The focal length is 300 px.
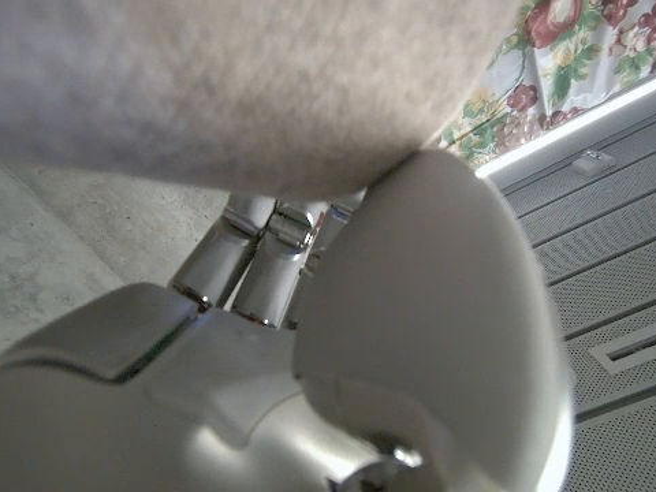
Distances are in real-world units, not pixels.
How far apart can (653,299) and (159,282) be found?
129.3cm

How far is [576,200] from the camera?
1279 mm

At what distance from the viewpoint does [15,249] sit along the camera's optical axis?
29.4 cm

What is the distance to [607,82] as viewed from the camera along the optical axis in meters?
0.46

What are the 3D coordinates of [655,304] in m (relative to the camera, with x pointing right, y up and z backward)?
(0.977, -0.160, -0.848)

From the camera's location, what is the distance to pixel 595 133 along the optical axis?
1536 mm

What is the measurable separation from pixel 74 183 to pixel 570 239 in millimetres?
1476

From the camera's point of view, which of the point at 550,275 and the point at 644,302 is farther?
the point at 550,275

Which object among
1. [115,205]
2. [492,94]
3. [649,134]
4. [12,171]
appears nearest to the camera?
[12,171]

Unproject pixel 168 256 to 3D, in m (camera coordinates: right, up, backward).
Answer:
(-0.242, -0.015, -0.477)

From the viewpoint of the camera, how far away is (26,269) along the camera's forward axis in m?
0.29

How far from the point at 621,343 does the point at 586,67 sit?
2.526 ft

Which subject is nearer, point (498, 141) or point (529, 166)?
point (498, 141)

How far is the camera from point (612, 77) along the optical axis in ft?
1.50

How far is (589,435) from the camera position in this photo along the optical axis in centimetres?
70.9

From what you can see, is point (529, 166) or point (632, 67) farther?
point (529, 166)

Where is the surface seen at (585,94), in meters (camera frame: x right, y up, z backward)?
(0.408, 0.220, -0.463)

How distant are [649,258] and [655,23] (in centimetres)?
86.2

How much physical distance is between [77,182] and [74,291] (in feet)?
0.44

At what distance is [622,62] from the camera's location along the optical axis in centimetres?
45.0

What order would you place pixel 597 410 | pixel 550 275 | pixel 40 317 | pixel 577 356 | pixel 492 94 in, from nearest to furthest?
pixel 40 317 < pixel 492 94 < pixel 597 410 < pixel 577 356 < pixel 550 275

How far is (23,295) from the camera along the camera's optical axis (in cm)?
28.5

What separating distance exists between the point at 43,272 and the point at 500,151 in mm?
630
